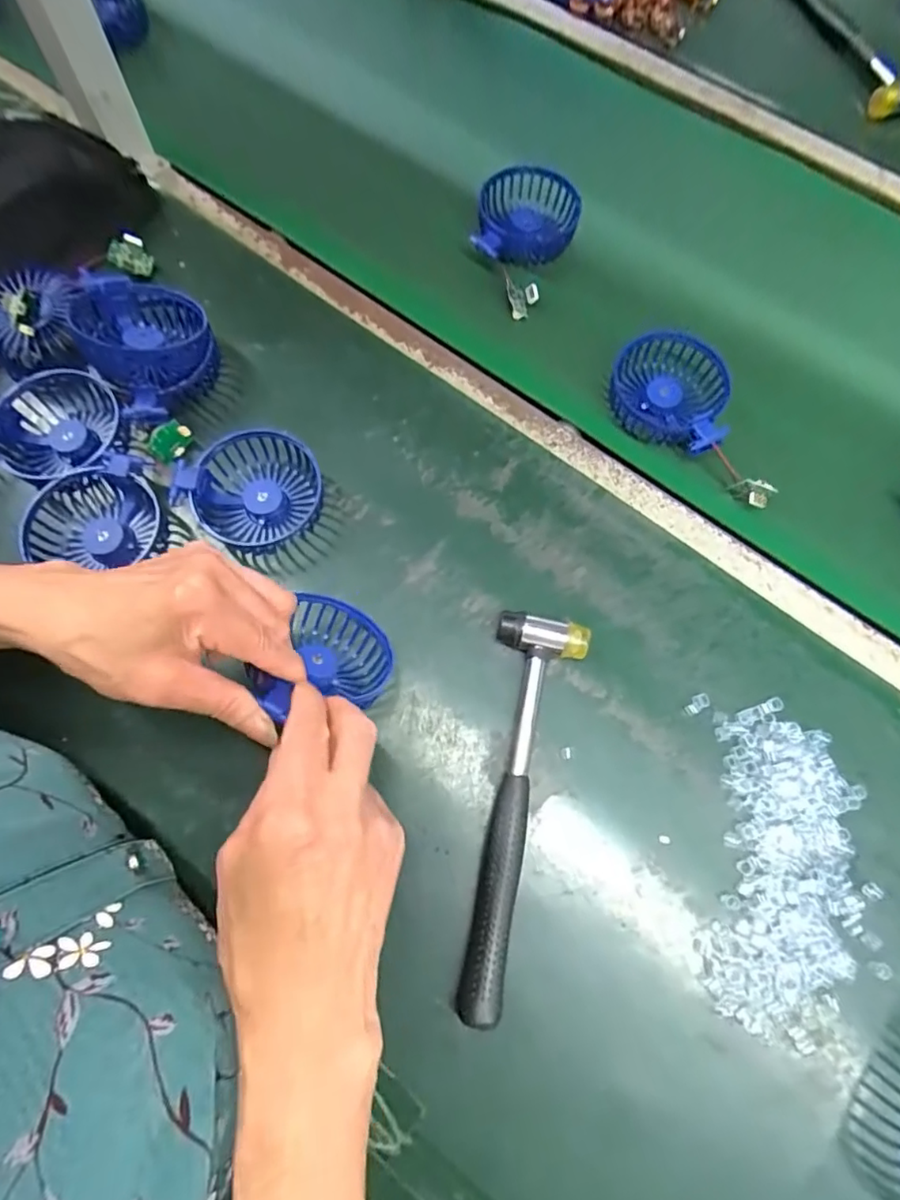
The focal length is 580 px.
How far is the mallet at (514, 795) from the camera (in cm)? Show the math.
Edge pixels: (546, 618), (464, 1025)
True span ~ 25.7 cm
Span in pixels = sqrt((546 - 464)**2 + (1025 - 618)**2) = 415 px
Depth = focal length * true span / span in pixels = 580 * 25.7 / 415 = 35.9 cm
